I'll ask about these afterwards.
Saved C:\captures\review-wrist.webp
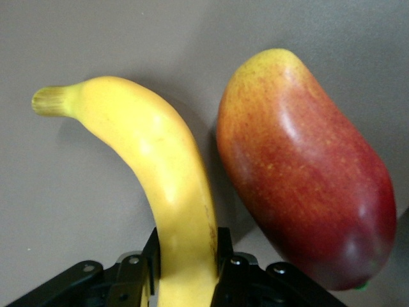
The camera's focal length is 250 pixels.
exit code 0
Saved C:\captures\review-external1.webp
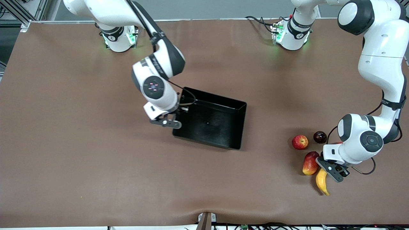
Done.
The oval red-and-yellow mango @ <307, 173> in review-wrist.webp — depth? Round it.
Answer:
The camera is 10 centimeters from the oval red-and-yellow mango @ <307, 173> in review-wrist.webp.
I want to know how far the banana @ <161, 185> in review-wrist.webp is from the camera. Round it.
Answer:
Close to 12 centimeters.
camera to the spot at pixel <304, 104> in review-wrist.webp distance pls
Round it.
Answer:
The depth is 10 centimeters.
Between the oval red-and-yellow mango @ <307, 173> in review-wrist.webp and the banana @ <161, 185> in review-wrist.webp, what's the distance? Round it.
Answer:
My estimate is 7 centimeters.
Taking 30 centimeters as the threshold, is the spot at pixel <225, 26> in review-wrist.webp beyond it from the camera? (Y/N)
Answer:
N
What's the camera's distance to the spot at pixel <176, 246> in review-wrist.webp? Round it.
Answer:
13 centimeters.
